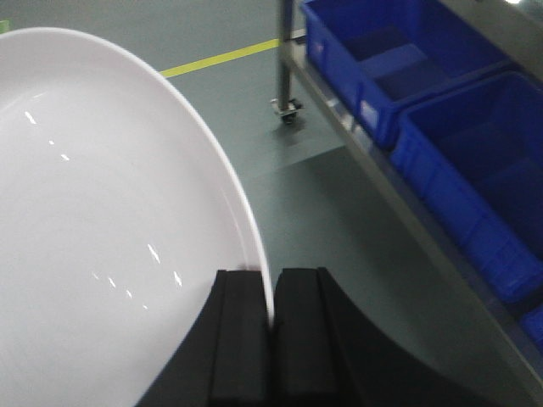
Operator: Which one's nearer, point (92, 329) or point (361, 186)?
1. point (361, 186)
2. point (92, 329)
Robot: 2
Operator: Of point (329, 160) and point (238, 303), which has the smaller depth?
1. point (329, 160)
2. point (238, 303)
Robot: 2
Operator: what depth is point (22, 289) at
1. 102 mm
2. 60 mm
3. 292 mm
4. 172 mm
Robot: 4
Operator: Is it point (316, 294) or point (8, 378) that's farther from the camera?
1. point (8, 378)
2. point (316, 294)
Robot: 1
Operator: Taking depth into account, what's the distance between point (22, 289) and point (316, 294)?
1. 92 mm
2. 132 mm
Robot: 2
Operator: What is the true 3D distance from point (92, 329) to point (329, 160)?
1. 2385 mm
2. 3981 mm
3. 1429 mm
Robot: 3
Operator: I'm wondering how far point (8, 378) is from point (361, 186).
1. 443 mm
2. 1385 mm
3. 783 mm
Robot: 2
